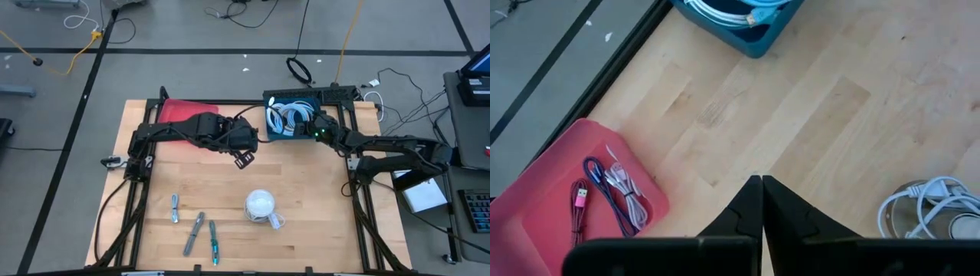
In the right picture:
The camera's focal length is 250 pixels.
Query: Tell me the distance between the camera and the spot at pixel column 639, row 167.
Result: Approximately 38.5 centimeters.
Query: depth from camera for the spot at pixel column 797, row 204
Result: Approximately 7.7 centimeters.
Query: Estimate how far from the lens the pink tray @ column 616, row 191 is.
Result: Approximately 39.2 centimeters.
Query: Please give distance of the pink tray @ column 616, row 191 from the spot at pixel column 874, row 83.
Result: Approximately 42.5 centimeters.
